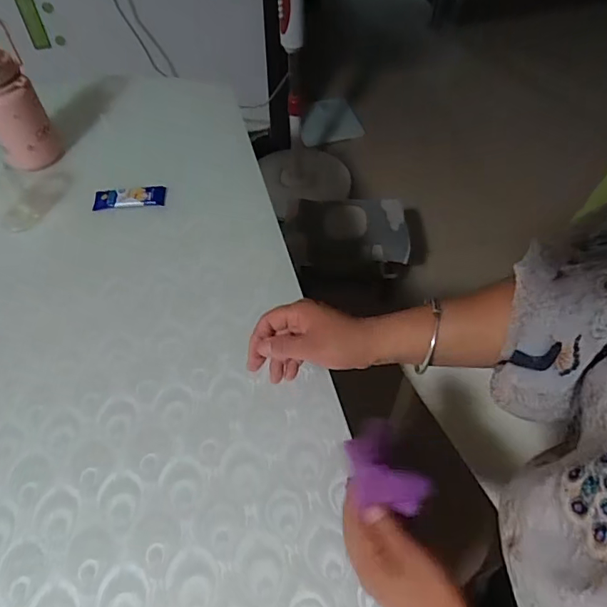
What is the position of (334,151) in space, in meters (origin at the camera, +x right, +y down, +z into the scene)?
(0.117, -0.610, 1.953)

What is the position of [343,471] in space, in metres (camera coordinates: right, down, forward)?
(0.041, 0.183, 0.561)

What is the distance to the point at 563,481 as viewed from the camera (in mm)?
296

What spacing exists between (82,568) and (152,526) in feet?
0.254

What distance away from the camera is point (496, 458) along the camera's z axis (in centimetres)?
87.5

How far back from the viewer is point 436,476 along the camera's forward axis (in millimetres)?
1235

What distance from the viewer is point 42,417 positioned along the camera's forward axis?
1.935 feet

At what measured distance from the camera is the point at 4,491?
1.773ft

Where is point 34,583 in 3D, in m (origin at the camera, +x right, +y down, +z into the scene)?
(-0.273, 0.283, 0.492)

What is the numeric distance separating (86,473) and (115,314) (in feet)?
0.720

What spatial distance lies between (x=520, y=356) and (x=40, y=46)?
5.719ft

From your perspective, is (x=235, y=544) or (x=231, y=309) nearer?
(x=235, y=544)

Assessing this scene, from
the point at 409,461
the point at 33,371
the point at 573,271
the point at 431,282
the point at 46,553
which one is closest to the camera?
the point at 573,271

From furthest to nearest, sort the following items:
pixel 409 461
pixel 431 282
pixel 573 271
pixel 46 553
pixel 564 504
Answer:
pixel 431 282, pixel 409 461, pixel 46 553, pixel 573 271, pixel 564 504

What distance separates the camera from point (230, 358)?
0.637 meters

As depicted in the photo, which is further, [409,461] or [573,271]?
[409,461]

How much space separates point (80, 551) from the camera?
0.508 metres

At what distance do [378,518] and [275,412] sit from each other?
0.643 feet

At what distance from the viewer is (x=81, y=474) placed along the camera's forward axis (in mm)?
550

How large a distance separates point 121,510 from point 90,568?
5.9 cm

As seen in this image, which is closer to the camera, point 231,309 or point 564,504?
point 564,504

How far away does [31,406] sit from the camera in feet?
1.967

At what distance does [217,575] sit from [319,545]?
10.7cm
